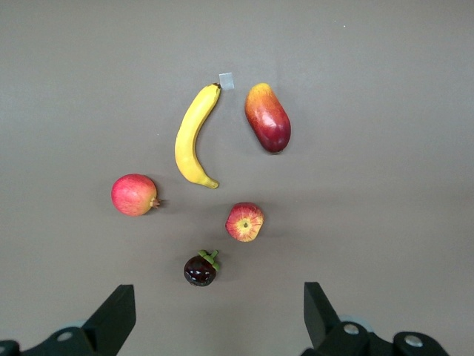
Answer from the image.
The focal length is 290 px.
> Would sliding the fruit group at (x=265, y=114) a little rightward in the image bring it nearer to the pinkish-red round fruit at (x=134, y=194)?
No.
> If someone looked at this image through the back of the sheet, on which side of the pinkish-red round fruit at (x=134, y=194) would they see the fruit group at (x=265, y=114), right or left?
Left.
